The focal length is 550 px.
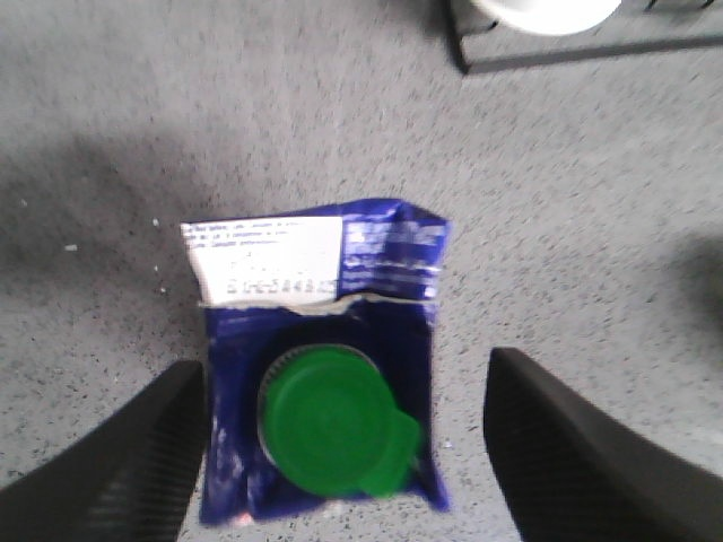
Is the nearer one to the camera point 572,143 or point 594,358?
point 594,358

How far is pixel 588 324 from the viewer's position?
1.130 ft

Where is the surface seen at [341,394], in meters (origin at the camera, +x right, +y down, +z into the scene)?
(-0.005, 0.035, 0.131)

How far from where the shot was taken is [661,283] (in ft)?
1.162

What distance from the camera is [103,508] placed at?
0.224 ft

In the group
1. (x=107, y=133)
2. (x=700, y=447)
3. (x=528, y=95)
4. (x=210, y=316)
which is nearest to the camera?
(x=210, y=316)

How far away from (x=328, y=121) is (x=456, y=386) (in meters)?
0.190

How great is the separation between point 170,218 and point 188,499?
26.8 cm

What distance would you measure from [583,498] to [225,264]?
3.67 inches

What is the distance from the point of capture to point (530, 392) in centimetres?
9.4

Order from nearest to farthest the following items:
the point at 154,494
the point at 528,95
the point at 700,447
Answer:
1. the point at 154,494
2. the point at 700,447
3. the point at 528,95

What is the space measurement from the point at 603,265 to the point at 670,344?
61 millimetres

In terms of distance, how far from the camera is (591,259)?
35.6 cm

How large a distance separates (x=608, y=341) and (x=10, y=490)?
33.7 cm

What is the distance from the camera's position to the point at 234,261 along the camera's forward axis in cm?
13.7

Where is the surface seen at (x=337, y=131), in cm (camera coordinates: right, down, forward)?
(-1.7, -7.6, 37.0)

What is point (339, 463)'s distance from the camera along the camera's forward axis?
0.419ft

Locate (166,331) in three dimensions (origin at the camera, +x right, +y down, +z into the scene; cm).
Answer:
(-11.5, 5.0, 32.8)

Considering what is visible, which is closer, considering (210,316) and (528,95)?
(210,316)

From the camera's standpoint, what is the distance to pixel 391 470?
0.428ft

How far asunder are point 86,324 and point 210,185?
0.110 metres

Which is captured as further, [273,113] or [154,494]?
[273,113]

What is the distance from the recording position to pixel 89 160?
35.2cm
